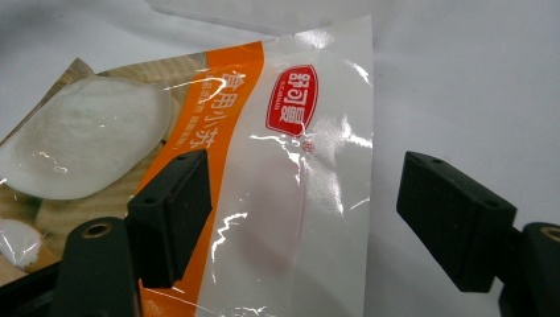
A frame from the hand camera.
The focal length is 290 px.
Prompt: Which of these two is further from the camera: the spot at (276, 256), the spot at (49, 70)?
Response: The spot at (49, 70)

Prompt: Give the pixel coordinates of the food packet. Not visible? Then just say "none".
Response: (218, 164)

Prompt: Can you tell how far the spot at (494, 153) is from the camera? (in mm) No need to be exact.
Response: Roughly 132 millimeters

